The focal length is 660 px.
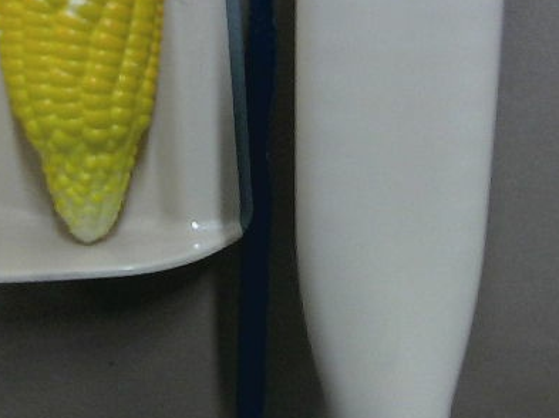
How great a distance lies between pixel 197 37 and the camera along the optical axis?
214 mm

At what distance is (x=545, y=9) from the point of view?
0.212m

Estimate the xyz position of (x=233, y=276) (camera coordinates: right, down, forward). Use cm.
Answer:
(-1.6, 2.4, 23.4)

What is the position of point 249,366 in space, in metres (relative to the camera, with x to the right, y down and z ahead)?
(-0.011, 0.056, 0.239)

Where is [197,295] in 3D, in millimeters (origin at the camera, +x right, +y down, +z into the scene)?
(-29, 30, 237)

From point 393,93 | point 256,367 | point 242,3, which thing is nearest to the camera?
point 393,93

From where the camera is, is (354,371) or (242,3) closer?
(354,371)

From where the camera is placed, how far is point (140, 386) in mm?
246

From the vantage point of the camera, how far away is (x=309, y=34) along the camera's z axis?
0.123 meters

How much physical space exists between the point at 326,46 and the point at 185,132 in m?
0.107

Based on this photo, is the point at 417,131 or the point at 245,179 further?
the point at 245,179

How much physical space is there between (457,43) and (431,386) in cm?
6.6

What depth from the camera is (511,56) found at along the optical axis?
0.215 m

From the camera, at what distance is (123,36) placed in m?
0.193

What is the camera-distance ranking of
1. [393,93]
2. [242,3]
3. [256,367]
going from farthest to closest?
[256,367] → [242,3] → [393,93]

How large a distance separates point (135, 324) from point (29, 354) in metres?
0.041

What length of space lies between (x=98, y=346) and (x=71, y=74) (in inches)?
4.03

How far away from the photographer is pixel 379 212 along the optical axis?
123 mm

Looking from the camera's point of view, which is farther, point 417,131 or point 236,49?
point 236,49

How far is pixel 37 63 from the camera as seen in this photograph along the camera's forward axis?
0.190 m

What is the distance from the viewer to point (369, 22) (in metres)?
0.118

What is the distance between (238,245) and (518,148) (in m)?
0.102

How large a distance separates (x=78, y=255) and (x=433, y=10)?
151mm
